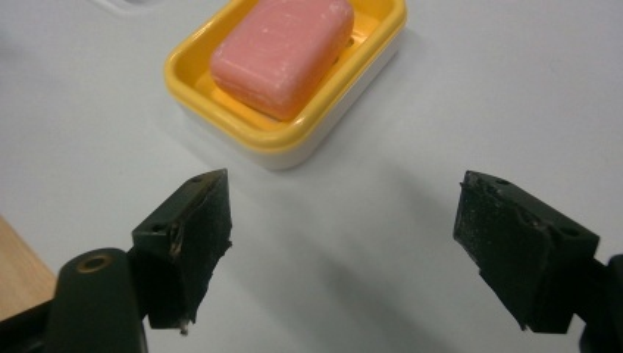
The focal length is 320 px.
Is point (569,34) or point (451,224) the nearer one? -> That would be point (451,224).
depth from camera for point (515,140)
Roughly is fine. -> About 18 cm from the camera.
Q: distance between point (569,34) and point (592,208)? Roughly is fine. -> My estimate is 12 cm.
How far does point (191,128) lie from the point of view of this shot? Roughly is fine. -> Roughly 20 cm from the viewpoint.
How far do you reckon point (451,224) is from point (119,91)? Roughly is fine. -> The distance is about 22 cm.
Would you say point (592,208) or point (119,91) is farther from the camera? -> Point (119,91), by depth.
What distance is point (112,163) from the camera at? Roughly is fine. -> Depth: 19 cm.
Point (515,140) to point (112,163), how far? Roughly is fine. -> About 23 cm.
